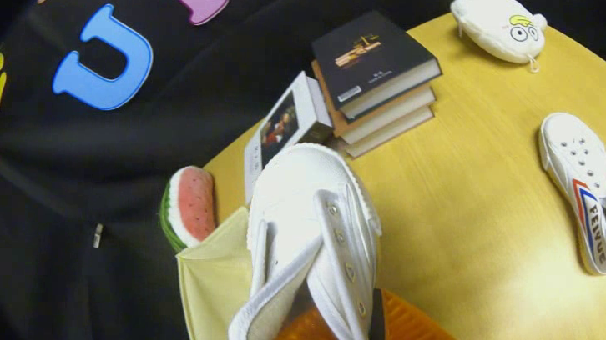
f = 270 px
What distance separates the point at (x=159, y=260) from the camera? Roughly 103.7 cm.
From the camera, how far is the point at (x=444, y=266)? Roughly 30.9 cm.
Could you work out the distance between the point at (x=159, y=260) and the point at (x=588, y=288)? Roughly 135.1 cm.
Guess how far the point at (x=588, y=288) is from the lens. Roughly 15.4 cm.
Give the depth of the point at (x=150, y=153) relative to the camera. Roughly 84.6 cm.
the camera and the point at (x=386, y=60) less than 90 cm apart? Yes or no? Yes.
